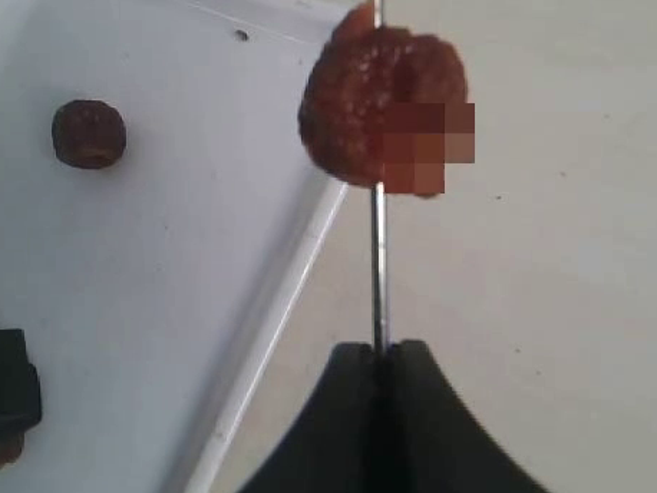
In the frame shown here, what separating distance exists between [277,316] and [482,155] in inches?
3.27

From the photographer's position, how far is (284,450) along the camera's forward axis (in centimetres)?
8.6

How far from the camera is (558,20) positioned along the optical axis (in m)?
0.220

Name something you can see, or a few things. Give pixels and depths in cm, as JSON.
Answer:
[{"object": "tray", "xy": [171, 270], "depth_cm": 25.4}]

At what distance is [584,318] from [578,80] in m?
0.074

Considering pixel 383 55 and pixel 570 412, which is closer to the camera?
pixel 383 55

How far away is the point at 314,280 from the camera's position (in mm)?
234

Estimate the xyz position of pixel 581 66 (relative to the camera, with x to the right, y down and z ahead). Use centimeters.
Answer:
(7.9, -5.6, 21.4)

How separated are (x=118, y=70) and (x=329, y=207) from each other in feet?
0.373

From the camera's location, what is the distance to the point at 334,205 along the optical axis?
0.750ft

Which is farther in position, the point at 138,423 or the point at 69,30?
the point at 69,30

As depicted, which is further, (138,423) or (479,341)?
(138,423)

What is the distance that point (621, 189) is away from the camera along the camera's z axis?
0.203 meters

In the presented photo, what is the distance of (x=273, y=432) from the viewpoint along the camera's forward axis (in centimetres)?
23.0

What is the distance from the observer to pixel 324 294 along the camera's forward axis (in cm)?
23.2

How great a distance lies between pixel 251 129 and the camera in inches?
9.98

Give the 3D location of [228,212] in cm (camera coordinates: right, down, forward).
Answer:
(-3.5, -1.2, 25.0)

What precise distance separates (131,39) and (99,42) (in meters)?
0.015
